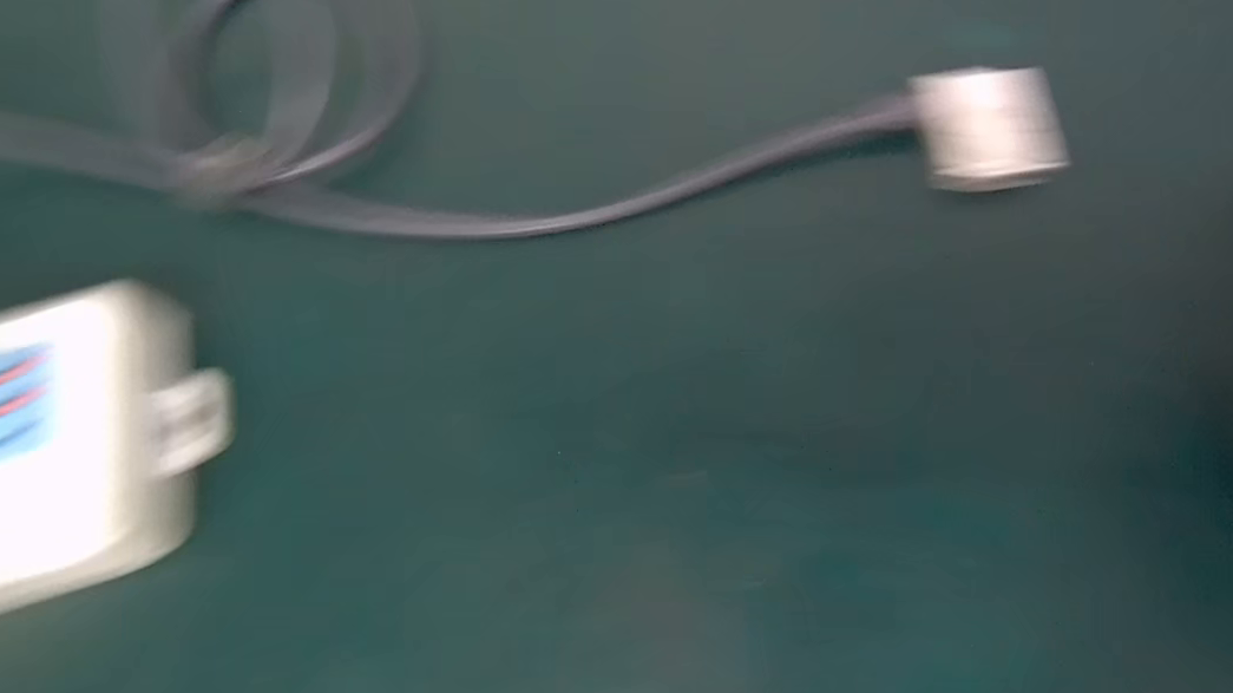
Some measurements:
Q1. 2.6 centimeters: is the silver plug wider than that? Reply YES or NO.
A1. YES

